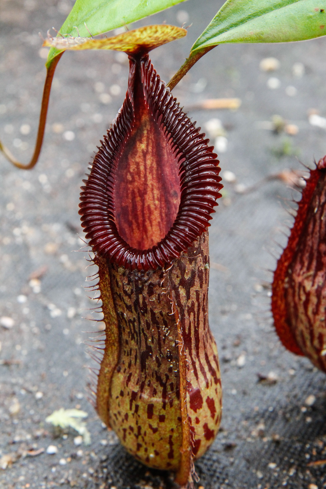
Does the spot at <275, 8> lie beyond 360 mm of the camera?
no
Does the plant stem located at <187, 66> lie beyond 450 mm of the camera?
no
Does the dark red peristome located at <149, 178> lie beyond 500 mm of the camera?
no
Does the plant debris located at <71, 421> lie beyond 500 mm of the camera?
no
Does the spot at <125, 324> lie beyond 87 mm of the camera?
yes
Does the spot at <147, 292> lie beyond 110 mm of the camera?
yes
